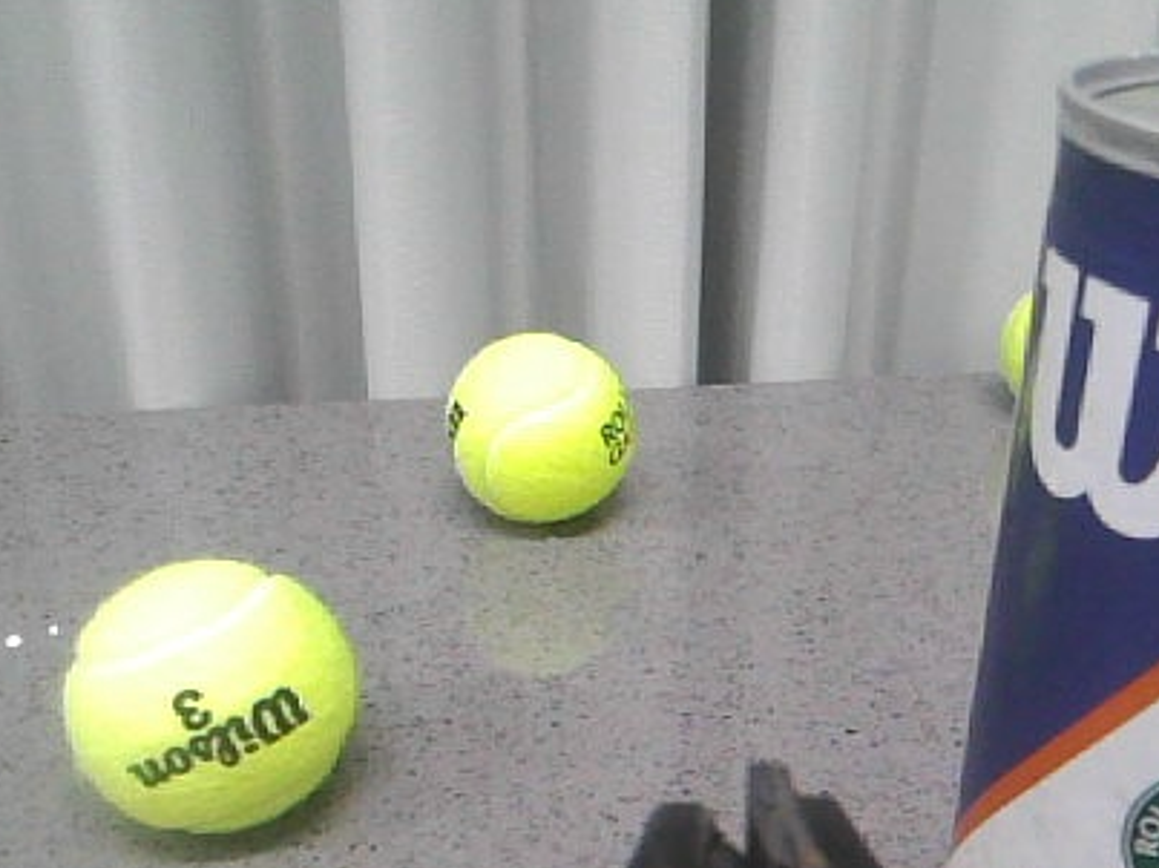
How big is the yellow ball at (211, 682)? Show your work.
True span ≈ 6.6 cm
Endpoints: (211, 559), (211, 832)
Apparent span = 832 - 559 = 273 px
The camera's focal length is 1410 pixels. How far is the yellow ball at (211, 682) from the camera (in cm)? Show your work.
Distance from the camera = focal length × true span / apparent span = 1410 × 6.6 / 273 = 34.1 cm
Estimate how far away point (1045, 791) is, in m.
0.21
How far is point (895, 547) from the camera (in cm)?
51.8
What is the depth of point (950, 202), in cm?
67.0
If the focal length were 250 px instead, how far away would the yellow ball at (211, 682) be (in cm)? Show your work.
Distance from the camera = focal length × true span / apparent span = 250 × 6.6 / 273 = 6.0 cm
